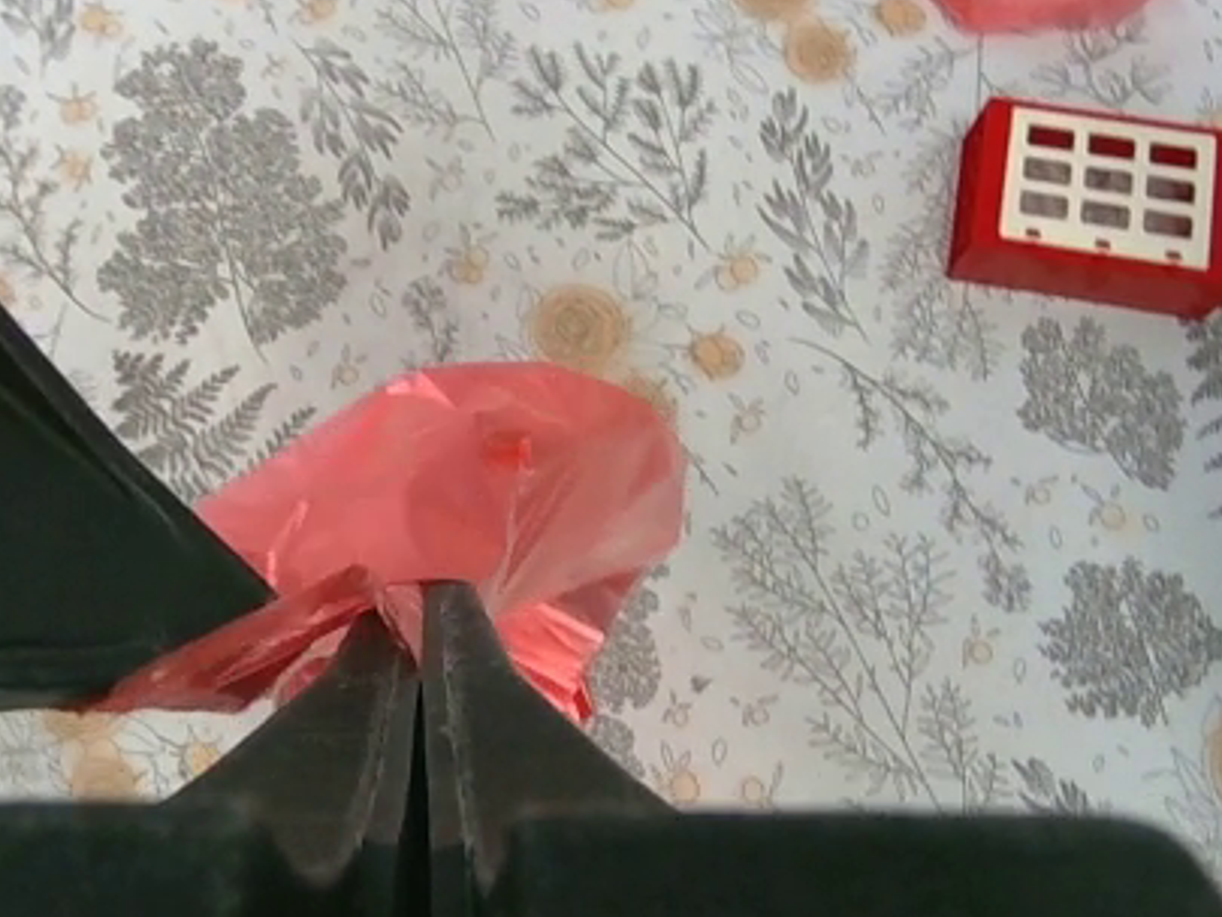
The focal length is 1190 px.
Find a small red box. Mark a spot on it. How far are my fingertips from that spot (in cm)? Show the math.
Where the fingertips would meet: pixel (424, 600), depth ~ 14.9 cm
Small red box: pixel (1081, 206), depth ~ 43.3 cm
Forward = object depth - fingertip depth = 43.3 - 14.9 = 28.4 cm
Right of the fingertips ~ 23.9 cm
Down from the fingertips ~ -10.8 cm
Distance = sqrt(forward**2 + right**2 + down**2) = sqrt(28.4**2 + 23.9**2 + (-10.8)**2) = 38.7 cm
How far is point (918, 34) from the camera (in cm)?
49.6
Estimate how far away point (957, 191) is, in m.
0.473
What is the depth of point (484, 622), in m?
0.125
